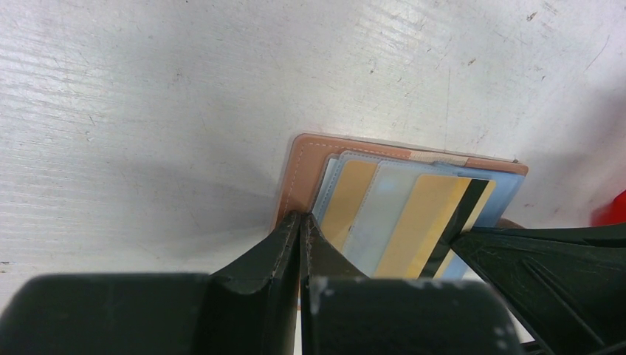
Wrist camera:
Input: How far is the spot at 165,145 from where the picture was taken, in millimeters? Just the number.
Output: 114
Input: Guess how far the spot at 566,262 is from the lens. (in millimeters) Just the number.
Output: 158
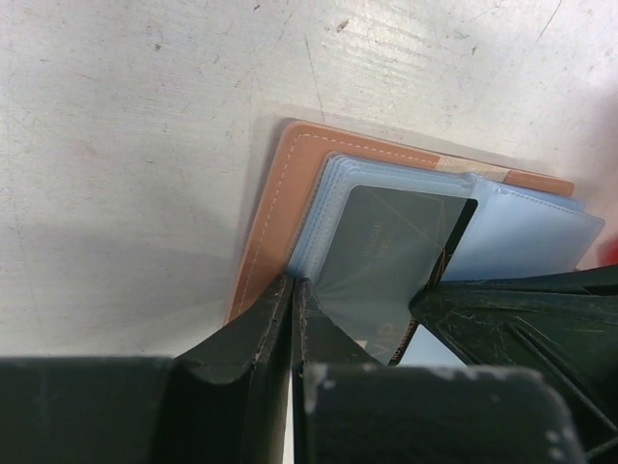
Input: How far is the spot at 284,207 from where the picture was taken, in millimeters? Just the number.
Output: 127
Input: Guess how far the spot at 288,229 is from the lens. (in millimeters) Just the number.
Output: 131
